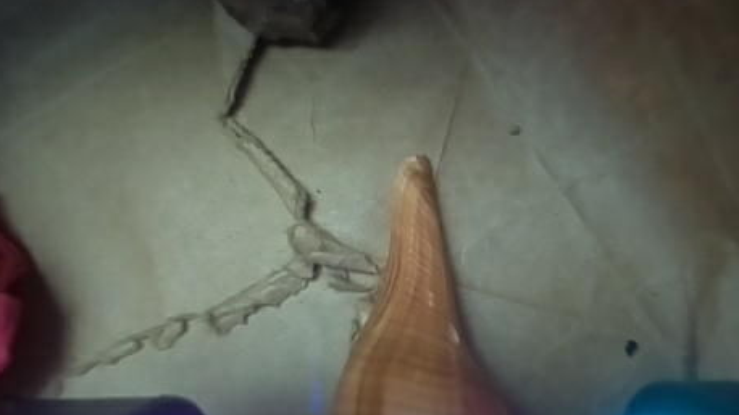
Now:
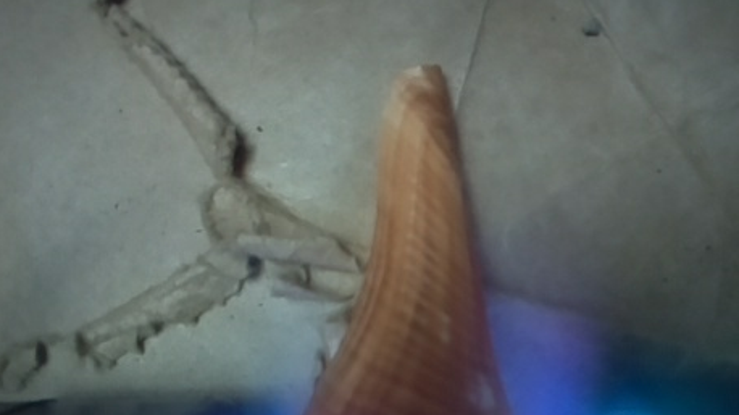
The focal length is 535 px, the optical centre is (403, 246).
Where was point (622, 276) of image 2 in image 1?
[533, 278]
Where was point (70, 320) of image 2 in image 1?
[202, 305]
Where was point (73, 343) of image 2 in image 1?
[206, 317]
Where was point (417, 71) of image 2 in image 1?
[413, 159]
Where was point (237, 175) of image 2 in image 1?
[307, 218]
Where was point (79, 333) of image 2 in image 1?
[209, 311]
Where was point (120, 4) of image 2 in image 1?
[232, 116]
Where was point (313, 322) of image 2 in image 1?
[350, 303]
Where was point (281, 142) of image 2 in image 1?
[330, 199]
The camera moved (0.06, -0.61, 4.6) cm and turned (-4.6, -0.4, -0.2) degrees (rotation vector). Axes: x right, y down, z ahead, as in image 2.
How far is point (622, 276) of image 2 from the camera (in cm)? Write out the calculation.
Match in image 1: (533, 278)
Lens distortion: small
With the camera's turn undone = (533, 278) rotated by (4.6, 0.4, 0.2) degrees = (537, 235)
Shift in x = 537 - 622 = -85 px
Pixels from centre = 537 - 403 = 134 px
Depth = (focal length * move right - pixels from centre * move ahead) / shift = (535 * 0.06 - 134 * 4.6) / (-85) = (32.1 - 616.4) / (-85) = -584.3 / (-85) = 6.9 cm
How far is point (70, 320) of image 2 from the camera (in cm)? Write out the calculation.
Match in image 1: (202, 305)
Lens distortion: too large to triangulate
Estimated depth: about 6.6 cm
